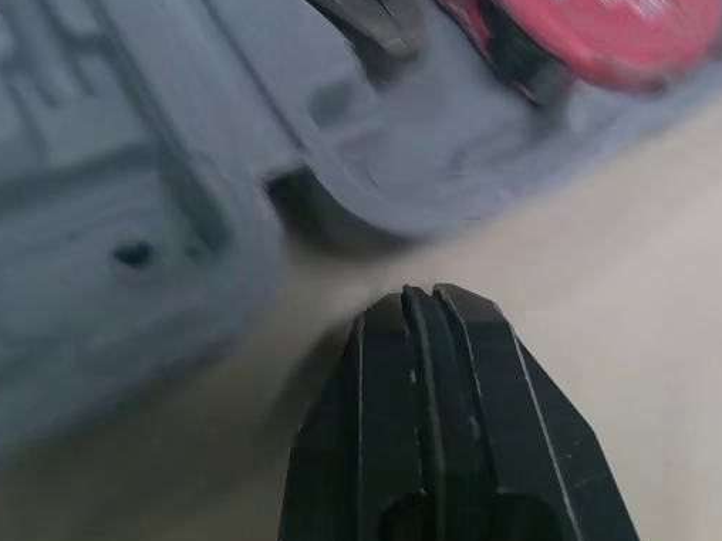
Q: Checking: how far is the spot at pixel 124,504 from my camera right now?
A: 0.079m
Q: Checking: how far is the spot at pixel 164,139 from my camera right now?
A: 0.083m
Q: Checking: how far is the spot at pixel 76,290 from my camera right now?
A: 0.077m
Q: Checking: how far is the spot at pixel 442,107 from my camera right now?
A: 0.105m
